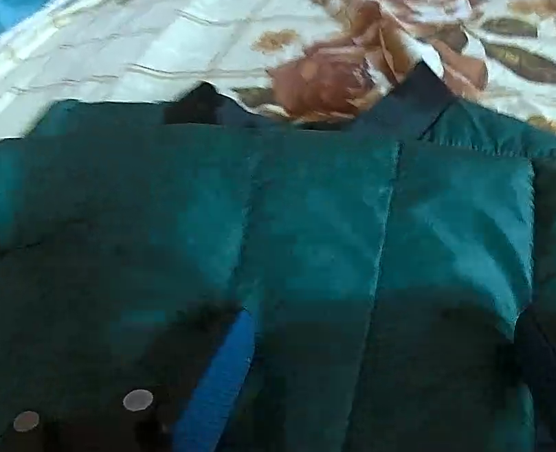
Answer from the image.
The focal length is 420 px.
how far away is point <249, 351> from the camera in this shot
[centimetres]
10.3
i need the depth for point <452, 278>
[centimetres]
10.7
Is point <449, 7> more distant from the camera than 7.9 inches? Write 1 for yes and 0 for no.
1
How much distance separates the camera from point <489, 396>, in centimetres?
8.9
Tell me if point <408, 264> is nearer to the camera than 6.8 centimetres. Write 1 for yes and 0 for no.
0
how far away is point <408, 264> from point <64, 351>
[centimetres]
11.4
